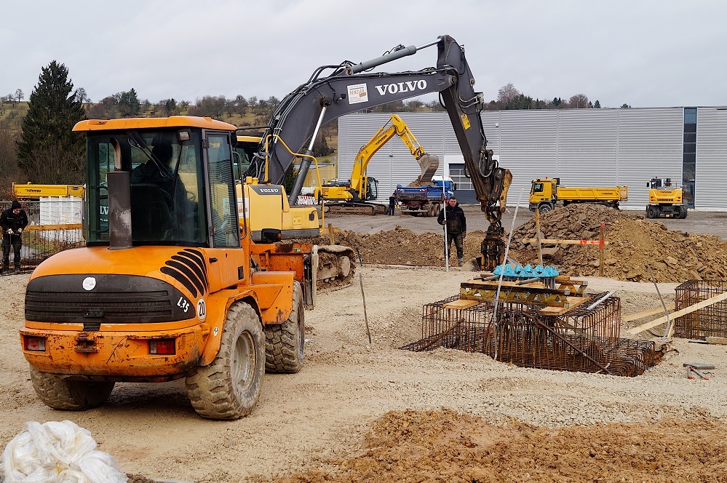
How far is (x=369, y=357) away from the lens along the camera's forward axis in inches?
371

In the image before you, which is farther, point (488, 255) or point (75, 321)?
point (488, 255)

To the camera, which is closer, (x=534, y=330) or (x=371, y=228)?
(x=534, y=330)

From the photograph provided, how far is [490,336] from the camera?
10256mm

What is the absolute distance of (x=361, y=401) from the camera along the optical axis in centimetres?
725

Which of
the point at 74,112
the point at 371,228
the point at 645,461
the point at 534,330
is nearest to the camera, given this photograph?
the point at 645,461

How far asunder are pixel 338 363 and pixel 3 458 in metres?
4.70

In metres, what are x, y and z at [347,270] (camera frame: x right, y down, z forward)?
(-0.37, 0.65, 17.00)

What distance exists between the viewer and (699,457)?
539cm

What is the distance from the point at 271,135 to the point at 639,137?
5026 centimetres

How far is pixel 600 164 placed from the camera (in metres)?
58.1

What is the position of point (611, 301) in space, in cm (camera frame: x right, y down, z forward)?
(377, 91, 1142)

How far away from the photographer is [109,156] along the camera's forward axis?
22.2ft

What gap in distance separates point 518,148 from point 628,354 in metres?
51.1

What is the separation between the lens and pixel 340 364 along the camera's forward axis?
29.6ft

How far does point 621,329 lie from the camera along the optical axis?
12.5 meters

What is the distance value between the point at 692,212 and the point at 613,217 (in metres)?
35.8

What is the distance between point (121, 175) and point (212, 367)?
1.78 meters

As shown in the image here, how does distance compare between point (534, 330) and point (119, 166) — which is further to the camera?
point (534, 330)

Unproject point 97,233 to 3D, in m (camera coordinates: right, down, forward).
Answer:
(-2.44, -0.08, 6.80)

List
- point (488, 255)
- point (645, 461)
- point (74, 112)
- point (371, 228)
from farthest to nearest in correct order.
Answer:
point (74, 112) > point (371, 228) > point (488, 255) > point (645, 461)

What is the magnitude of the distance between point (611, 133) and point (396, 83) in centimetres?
4681

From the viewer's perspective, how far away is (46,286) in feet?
19.6
